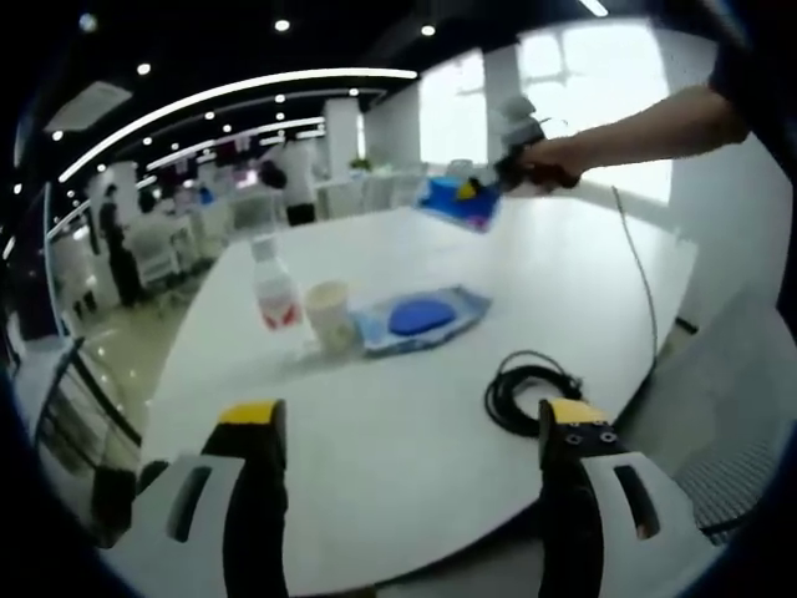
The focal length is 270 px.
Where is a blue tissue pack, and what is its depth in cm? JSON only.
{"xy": [441, 314], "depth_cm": 41.9}
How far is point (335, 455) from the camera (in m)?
0.222
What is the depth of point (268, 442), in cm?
7.2
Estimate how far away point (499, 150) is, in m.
2.833
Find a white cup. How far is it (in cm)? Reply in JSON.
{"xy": [325, 299], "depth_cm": 34.1}
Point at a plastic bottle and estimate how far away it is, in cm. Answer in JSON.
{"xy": [275, 287], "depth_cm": 29.3}
